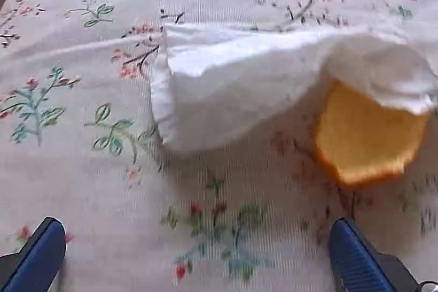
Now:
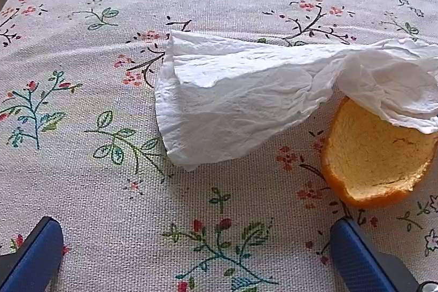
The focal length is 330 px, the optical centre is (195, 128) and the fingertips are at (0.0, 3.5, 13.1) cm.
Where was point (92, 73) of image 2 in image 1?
[89, 68]
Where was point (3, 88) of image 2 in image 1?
[5, 87]
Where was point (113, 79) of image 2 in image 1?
[110, 73]
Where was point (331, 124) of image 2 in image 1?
[322, 107]
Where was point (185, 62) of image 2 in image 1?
[178, 53]
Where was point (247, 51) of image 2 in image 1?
[238, 39]
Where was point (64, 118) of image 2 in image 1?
[64, 113]
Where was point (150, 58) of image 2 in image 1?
[145, 51]
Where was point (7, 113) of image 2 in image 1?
[9, 111]
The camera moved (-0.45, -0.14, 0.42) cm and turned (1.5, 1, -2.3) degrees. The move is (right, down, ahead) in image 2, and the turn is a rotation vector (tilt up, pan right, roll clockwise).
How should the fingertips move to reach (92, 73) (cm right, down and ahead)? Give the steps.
Same point in image 1: (89, 68)
Lens distortion: small
With the camera's turn undone = (89, 68) rotated by (-1.5, -1, 2.3) degrees = (85, 72)
Shift in x = 85 - 92 = -7 px, too small to triangulate
Depth: about 15.6 cm
Right of the camera: about -5.1 cm
Down from the camera: about -2.7 cm
From the fingertips = (right, down, depth) - fingertips = (-5.1, -2.7, 15.6) - (0.0, 3.5, 13.1) = (-5.1, -6.2, 2.5) cm
If I closed now, would that point be between the fingertips? no
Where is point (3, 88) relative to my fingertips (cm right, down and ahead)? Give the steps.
Same point in image 1: (5, 87)
Lens distortion: too large to triangulate
Depth: about 15.2 cm
Right of the camera: about -10.1 cm
Down from the camera: about -2.1 cm
From the fingertips = (right, down, depth) - fingertips = (-10.1, -2.1, 15.2) - (0.0, 3.5, 13.1) = (-10.1, -5.6, 2.1) cm
If I closed now, would that point be between the fingertips? no
